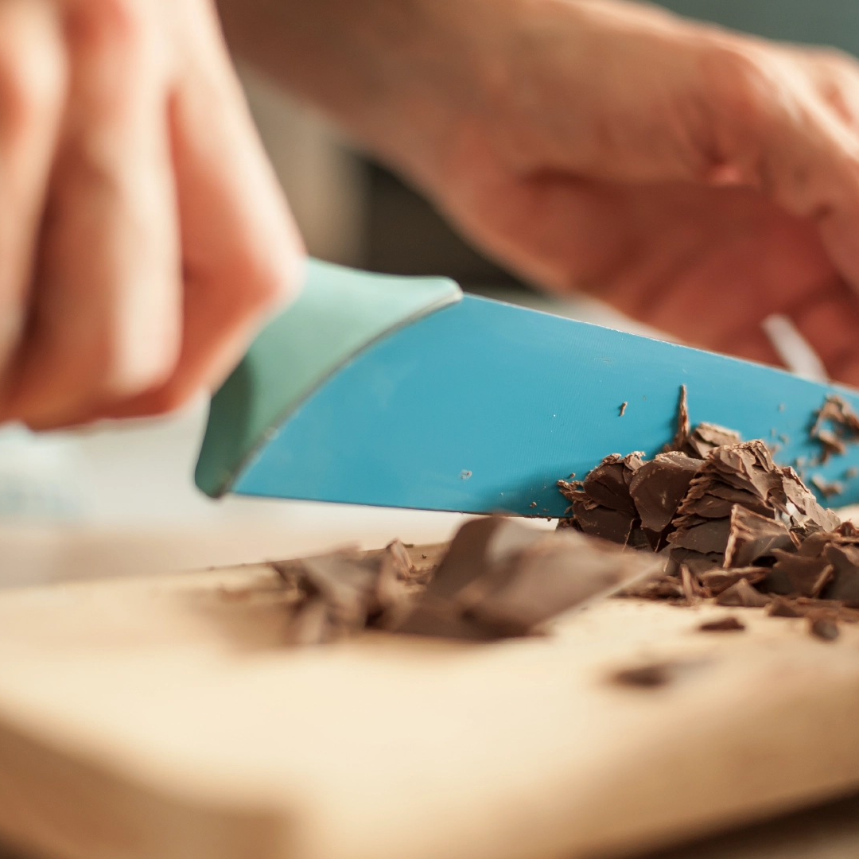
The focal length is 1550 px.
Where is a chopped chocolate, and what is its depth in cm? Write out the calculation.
Location: (520, 580)
Edge pixels: (398, 628), (661, 558)
Apparent span = √((661 − 398)² + (628 − 558)²) = 272 px
Physical span ≈ 4.3 cm
Distance from the camera = focal length × physical span ÷ apparent span = 1550 × 4.3 ÷ 272 = 24.5 cm
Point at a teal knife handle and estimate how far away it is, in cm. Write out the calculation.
Location: (307, 358)
Edge pixels: (193, 474), (444, 278)
Apparent span = √((444 − 193)² + (474 − 278)²) = 318 px
Physical span ≈ 5.5 cm
Distance from the camera = focal length × physical span ÷ apparent span = 1550 × 5.5 ÷ 318 = 26.8 cm
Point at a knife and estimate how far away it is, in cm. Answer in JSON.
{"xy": [507, 407], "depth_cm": 29.2}
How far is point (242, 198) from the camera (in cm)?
24.0
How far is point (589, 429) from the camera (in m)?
0.30
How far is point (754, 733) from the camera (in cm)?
21.1
